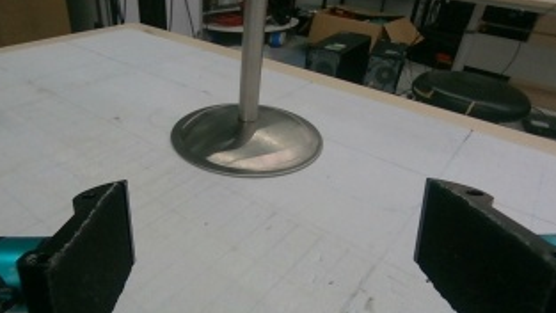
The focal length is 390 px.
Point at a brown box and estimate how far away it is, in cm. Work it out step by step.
Location: (340, 18)
Edges: (310, 23), (417, 30)
Apparent size = √((417 - 310)² + (30 - 23)²) = 107 px
Actual size ≈ 69.8 cm
Distance = focal length × actual size / apparent size = 390 × 69.8 / 107 = 254.4 cm
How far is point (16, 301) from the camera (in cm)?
6.8
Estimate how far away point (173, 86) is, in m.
0.488
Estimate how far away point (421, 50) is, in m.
2.736
